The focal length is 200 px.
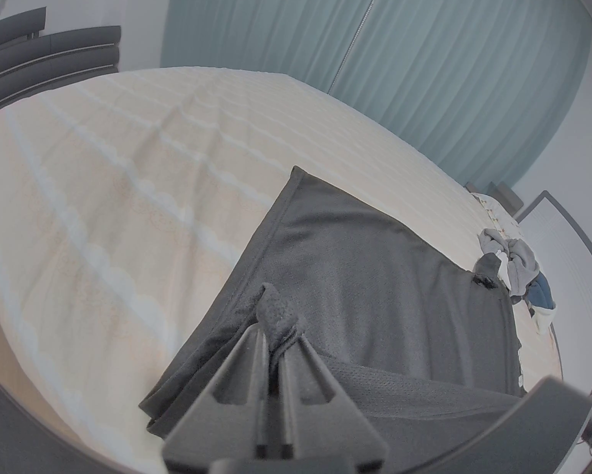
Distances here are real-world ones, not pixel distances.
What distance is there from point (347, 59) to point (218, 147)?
1.439m

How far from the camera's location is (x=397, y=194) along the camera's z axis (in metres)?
0.393

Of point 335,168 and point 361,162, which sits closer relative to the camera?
point 335,168

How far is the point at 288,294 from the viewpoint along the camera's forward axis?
150 mm

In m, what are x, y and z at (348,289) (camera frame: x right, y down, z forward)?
(0.048, 0.048, 0.179)

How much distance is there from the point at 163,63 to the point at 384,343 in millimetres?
2585

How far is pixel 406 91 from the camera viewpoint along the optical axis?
3.562ft

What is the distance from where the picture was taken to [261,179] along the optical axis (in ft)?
0.758

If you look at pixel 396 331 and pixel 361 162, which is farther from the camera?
pixel 361 162

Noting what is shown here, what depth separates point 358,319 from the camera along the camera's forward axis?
164 mm

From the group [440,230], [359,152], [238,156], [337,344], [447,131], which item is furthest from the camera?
[447,131]

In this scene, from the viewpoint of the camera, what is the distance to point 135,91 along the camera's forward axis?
0.257 metres

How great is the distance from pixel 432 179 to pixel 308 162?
0.645 meters

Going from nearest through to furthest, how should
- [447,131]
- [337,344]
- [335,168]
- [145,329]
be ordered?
[145,329]
[337,344]
[335,168]
[447,131]

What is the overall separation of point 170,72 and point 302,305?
670 millimetres

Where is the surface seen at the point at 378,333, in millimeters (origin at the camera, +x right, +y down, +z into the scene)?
(75, 85, 164)

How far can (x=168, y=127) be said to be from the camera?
0.222 metres

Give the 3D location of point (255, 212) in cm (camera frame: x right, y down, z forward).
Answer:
(-4.0, -2.4, 19.4)

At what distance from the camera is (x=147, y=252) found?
0.398ft

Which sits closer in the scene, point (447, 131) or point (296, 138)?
point (296, 138)

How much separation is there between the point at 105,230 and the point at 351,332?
8.26 inches

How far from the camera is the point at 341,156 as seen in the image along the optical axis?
0.388 meters

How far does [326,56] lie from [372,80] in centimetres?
36.0
